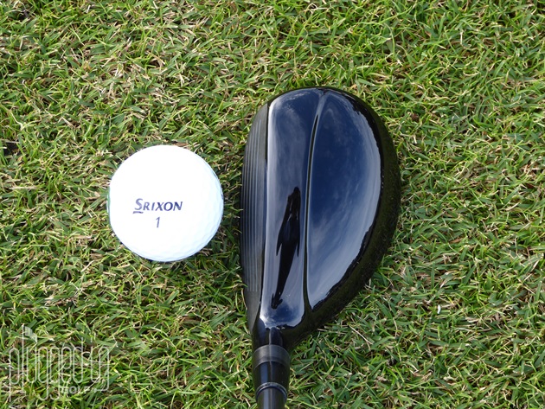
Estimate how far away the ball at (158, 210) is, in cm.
62.1
